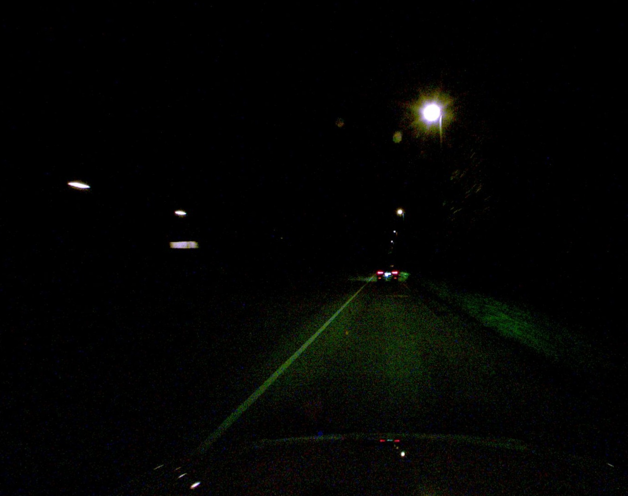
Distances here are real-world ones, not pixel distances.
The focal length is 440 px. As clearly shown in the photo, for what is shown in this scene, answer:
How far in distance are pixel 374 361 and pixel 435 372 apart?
1159mm

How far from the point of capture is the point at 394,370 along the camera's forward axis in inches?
253

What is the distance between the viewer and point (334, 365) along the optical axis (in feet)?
22.6

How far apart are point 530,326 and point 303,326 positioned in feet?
19.9

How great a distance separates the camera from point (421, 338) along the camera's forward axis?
925 cm

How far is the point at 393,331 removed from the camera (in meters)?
10.3

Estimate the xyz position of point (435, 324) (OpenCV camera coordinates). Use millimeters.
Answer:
(3079, 1932, 10958)

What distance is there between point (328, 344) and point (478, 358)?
3.00m

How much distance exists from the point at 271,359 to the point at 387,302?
36.3 ft

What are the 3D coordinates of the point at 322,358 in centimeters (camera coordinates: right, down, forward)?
(14, 182, 739)

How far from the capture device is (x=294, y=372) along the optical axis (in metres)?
6.60

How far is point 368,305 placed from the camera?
17.1 metres

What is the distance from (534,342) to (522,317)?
108 centimetres

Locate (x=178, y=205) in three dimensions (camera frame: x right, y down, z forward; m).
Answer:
(-15.40, -4.79, 53.90)

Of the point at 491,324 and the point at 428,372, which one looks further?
the point at 491,324

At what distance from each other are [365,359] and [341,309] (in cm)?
864

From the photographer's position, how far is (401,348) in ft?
26.4

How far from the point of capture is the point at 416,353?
7.56m

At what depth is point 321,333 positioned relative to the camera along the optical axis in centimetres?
1047
